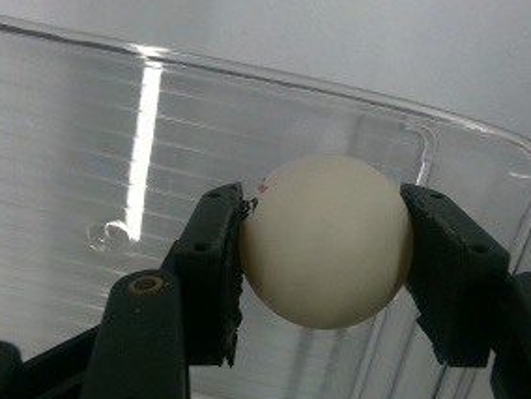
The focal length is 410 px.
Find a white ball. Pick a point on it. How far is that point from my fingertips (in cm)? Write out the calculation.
Where the fingertips would meet: at (320, 218), depth ≈ 11.4 cm
White ball: at (326, 242), depth ≈ 7.4 cm
Ahead = object depth − fingertip depth = 7.4 − 11.4 = -4.0 cm
Right of the fingertips ≈ -0.2 cm
Down from the fingertips ≈ 0.2 cm
Straight-line distance = √(ahead² + right² + down²) = √((-4.0)² + (-0.2)² + 0.2²) = 4.0 cm
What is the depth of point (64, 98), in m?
0.170
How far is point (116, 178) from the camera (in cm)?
17.8
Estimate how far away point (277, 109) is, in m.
0.166
